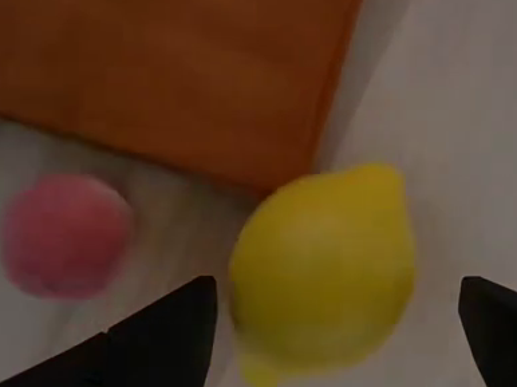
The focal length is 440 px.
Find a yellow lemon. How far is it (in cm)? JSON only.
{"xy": [323, 272], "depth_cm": 8.5}
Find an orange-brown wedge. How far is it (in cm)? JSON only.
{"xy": [138, 62], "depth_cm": 10.4}
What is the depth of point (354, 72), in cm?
11.8
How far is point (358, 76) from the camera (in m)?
0.118
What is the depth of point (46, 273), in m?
0.102
